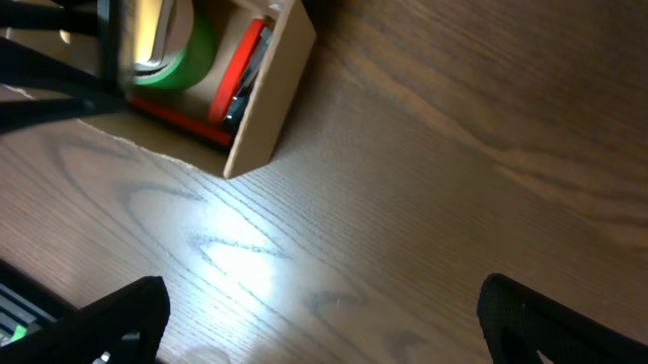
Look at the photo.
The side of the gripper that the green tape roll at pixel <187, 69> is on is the left.
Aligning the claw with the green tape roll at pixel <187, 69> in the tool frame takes 11.9 cm to the left and 4.1 cm up.
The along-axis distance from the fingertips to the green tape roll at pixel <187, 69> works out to 23.0 cm.
